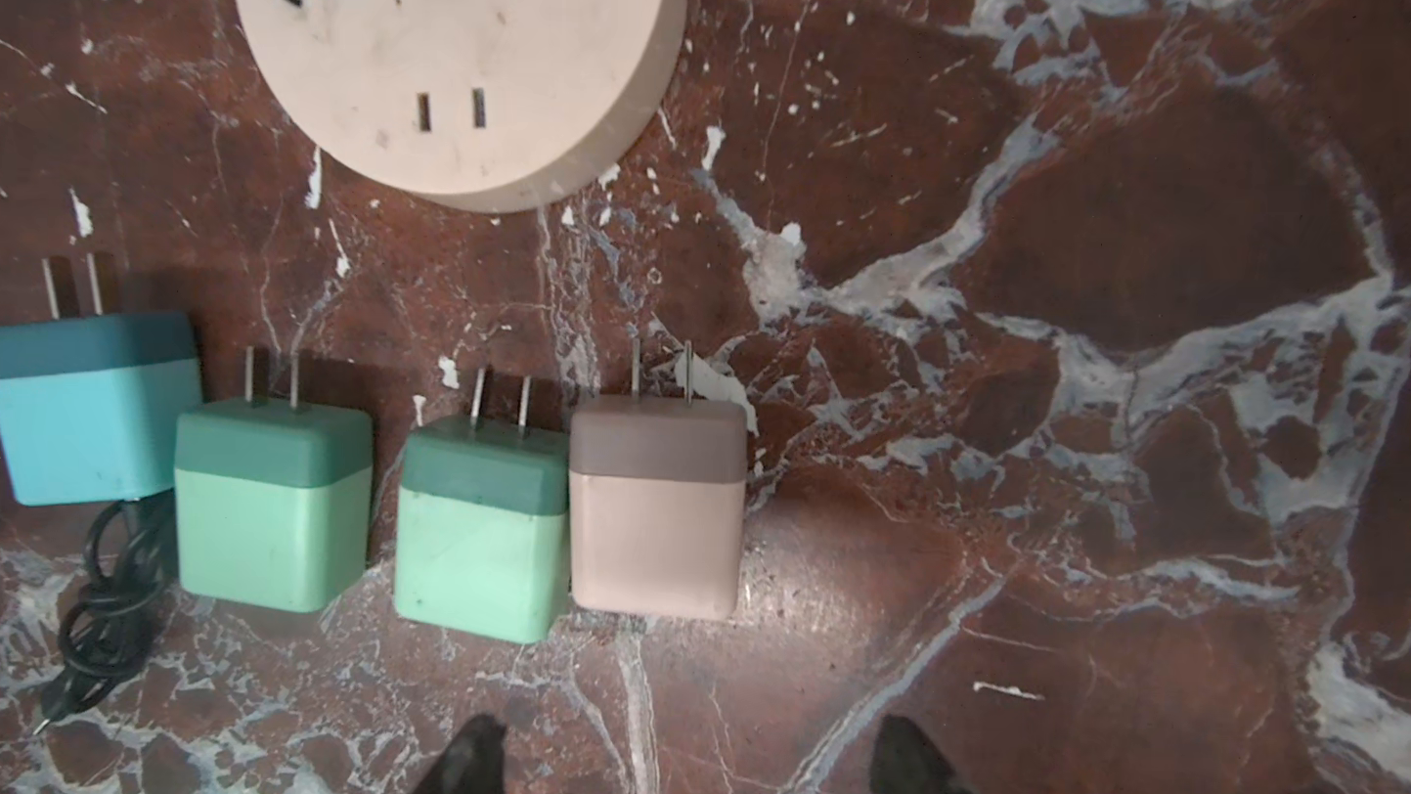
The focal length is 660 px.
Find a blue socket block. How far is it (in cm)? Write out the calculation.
Pixel: (95, 382)
Edges: (85, 318), (106, 499)
Apparent size = √((106 - 85)² + (499 - 318)²) = 182 px
Physical size ≈ 4.4 cm
Depth = focal length × physical size / apparent size = 660 × 4.4 / 182 = 16.0 cm
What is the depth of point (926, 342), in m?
0.17
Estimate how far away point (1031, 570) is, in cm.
17.0
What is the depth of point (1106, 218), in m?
0.16
